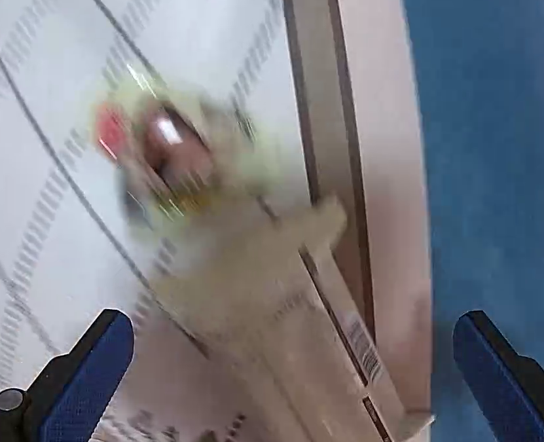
Which one's further back, the spot at pixel (537,435) or the spot at pixel (300,12)? -> spot at pixel (300,12)
For this image, determine the depth of the spot at pixel (203,43). Report lengths in inches. Round it. Just the number. -> 6
What's the range from the camera to the spot at pixel (159,55)? Report lengths in inches. Round it. Just the number. -> 6
How far into the scene is the spot at pixel (100,351), counting from the camera? Report lengths in inches. Round it. Just the number. -> 4
Report the depth value at the spot at pixel (182,14). Report lengths in inches. Round it. Just the number. -> 6
Give me the range from the camera to the spot at pixel (80,88). Report lengths in inches. Round it. Just the number. -> 6
